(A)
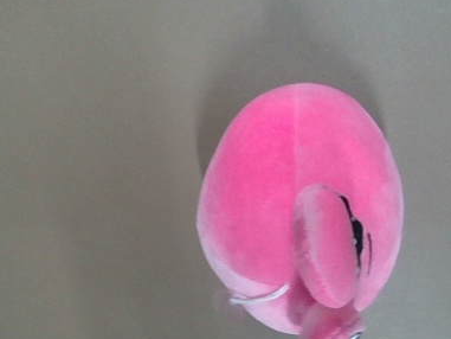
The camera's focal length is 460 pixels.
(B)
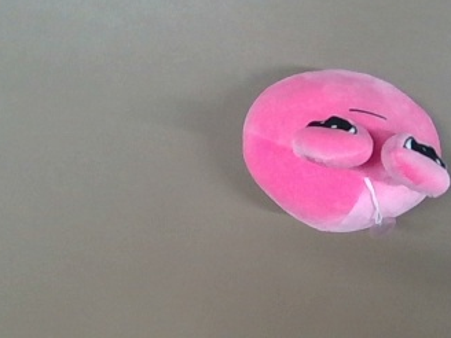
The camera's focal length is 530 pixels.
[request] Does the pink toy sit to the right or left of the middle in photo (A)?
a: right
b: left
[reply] a
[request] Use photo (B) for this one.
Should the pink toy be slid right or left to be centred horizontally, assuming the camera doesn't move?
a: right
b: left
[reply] b
